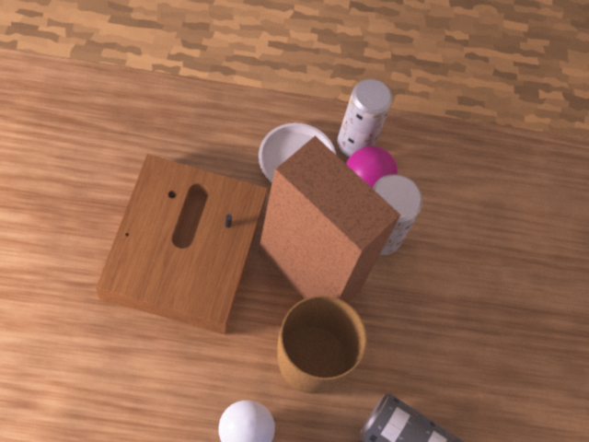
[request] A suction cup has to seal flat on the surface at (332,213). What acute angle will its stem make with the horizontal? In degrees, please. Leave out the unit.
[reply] 90
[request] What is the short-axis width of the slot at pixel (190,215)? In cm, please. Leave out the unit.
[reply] 2.7
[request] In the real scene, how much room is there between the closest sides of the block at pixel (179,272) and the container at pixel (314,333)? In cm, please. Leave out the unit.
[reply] 6.8
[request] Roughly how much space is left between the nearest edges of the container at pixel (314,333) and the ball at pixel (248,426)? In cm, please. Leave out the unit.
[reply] 4.5
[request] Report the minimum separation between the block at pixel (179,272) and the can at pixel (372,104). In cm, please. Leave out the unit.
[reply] 13.4
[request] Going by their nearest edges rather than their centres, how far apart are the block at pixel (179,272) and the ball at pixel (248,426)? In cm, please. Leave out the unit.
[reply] 9.5
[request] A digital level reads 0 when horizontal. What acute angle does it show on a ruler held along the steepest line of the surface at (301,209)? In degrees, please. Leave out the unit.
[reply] 90
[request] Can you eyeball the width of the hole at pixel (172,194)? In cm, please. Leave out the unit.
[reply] 1.1
